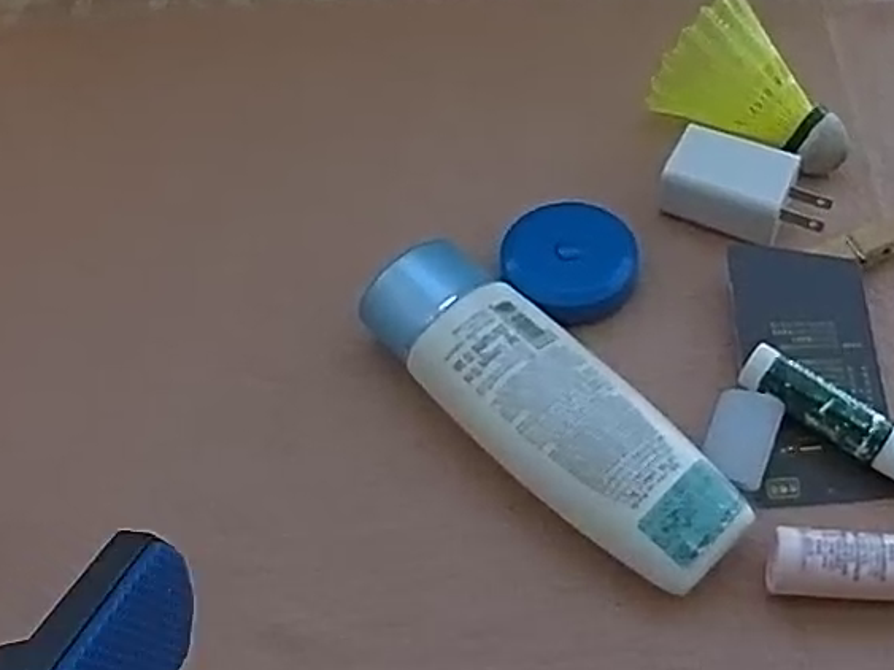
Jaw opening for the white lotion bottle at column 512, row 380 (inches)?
roughly 1.7in
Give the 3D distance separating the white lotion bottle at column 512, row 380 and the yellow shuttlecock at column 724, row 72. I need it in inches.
roughly 6.1in
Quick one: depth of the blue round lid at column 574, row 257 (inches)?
roughly 13.6in
